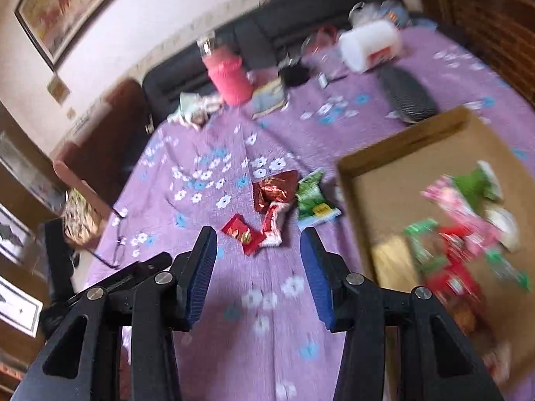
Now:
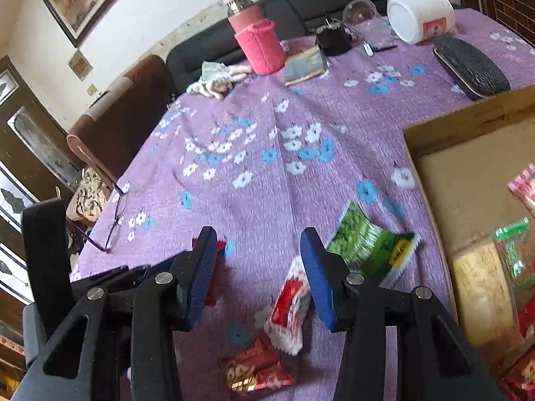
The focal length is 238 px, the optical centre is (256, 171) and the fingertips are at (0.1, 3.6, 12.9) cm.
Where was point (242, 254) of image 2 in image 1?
[229, 257]
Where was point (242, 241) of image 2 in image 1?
[228, 248]
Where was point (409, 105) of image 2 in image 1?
[351, 134]
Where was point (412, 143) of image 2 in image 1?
[346, 168]
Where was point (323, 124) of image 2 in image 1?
[283, 154]
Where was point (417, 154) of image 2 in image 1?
[352, 175]
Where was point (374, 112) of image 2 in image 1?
[322, 142]
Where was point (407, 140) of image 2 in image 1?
[340, 167]
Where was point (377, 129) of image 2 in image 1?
[323, 156]
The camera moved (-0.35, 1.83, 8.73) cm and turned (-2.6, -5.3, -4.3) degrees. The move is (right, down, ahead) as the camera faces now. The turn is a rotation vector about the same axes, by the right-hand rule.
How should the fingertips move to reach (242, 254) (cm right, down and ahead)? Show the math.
Match in image 1: (229, 257)
Lens distortion: too large to triangulate
Depth: about 21.7 cm
Right of the camera: about -1.3 cm
Down from the camera: about 7.9 cm
Offset = (right, down, depth) - fingertips = (-1.3, 7.9, 21.7) - (0.1, 3.6, 12.9) = (-1.4, 4.3, 8.8) cm
Between the fingers? no
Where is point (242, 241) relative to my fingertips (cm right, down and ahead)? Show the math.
Match in image 1: (228, 248)
Lens distortion: small
Corrected for the turn = (228, 248) rotated by (2.6, 5.3, 4.3) degrees = (245, 234)
Shift in y = 234 - 241 = -7 px, too small to triangulate
Depth: about 22.6 cm
Right of the camera: about -1.4 cm
Down from the camera: about 6.9 cm
Offset = (right, down, depth) - fingertips = (-1.4, 6.9, 22.6) - (0.1, 3.6, 12.9) = (-1.5, 3.3, 9.7) cm
Between the fingers? no
